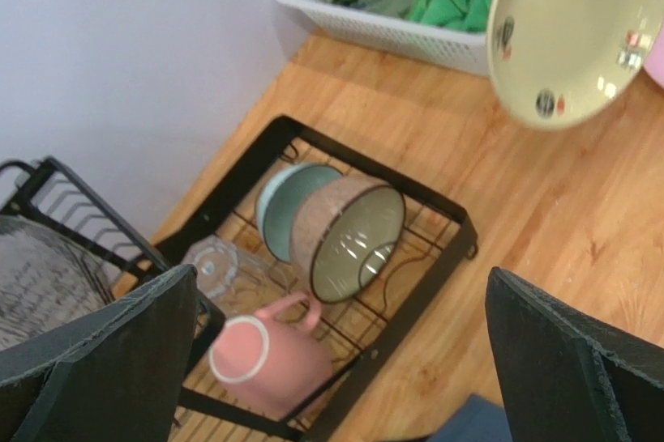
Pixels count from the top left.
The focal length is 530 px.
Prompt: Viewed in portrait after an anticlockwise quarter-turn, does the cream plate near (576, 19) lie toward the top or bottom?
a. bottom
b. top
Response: b

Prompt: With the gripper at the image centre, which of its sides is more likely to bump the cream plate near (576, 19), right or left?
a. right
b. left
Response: a

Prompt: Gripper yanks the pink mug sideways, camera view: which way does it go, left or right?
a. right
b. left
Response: a

